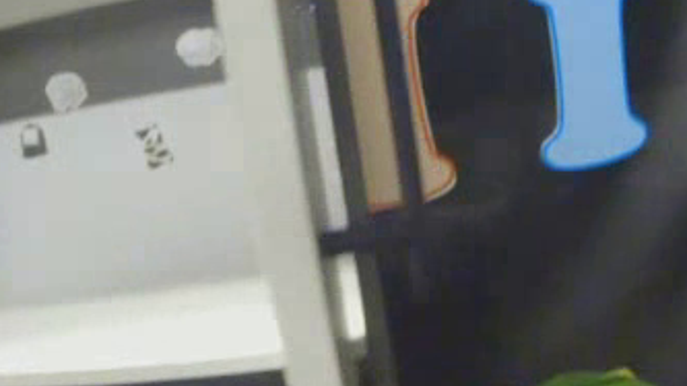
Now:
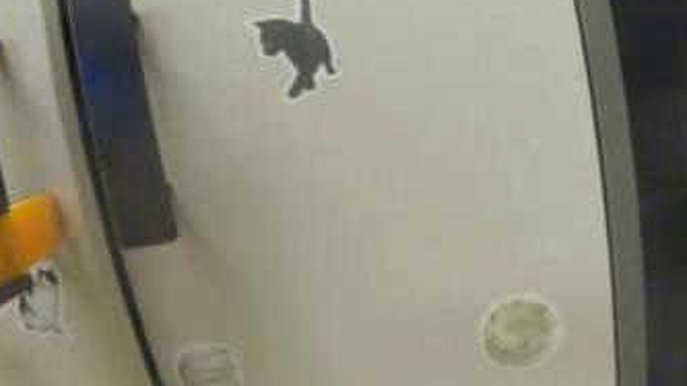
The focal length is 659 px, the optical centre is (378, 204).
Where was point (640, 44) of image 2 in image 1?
[467, 67]
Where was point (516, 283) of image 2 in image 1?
hidden
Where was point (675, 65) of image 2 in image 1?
[501, 86]
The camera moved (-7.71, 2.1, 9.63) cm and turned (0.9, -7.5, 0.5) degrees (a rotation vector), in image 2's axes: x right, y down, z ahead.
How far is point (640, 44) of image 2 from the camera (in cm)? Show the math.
Same point in image 1: (467, 67)
Lens distortion: too large to triangulate
Estimated depth ≈ 64.9 cm
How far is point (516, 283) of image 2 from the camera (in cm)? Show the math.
Same point in image 1: hidden, so can't triangulate
Estimated depth ≈ 32.2 cm
